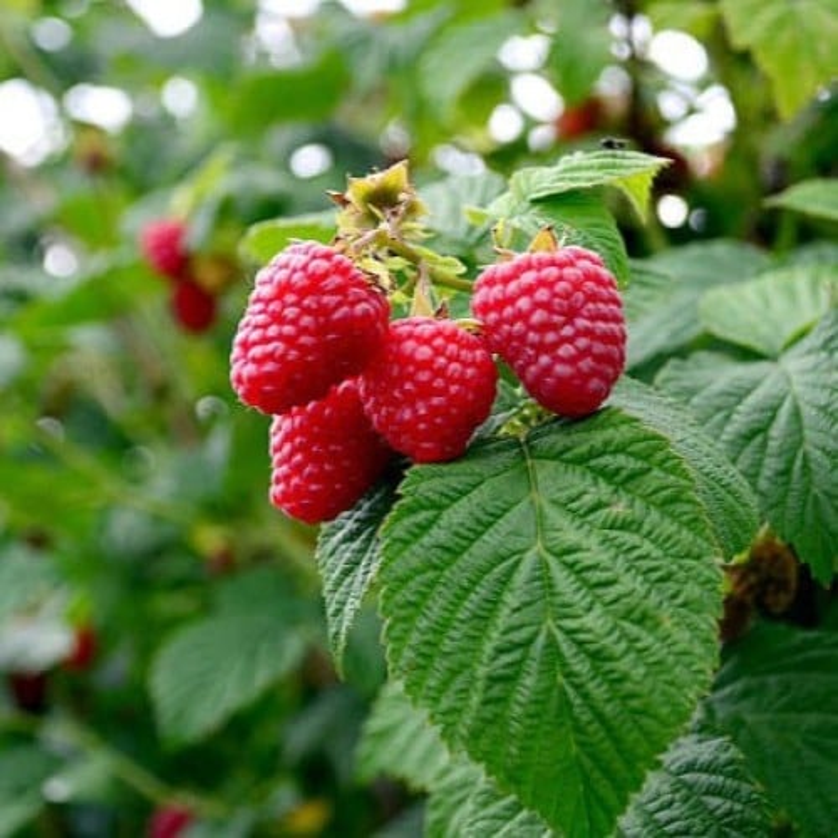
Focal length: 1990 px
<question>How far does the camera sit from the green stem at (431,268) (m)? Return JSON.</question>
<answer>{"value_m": 0.292}</answer>
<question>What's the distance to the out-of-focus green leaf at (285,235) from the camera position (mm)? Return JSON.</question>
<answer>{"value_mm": 334}</answer>
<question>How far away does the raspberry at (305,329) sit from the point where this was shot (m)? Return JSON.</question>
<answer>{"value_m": 0.271}</answer>
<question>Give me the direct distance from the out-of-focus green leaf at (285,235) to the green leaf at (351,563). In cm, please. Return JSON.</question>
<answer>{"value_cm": 7.6}</answer>
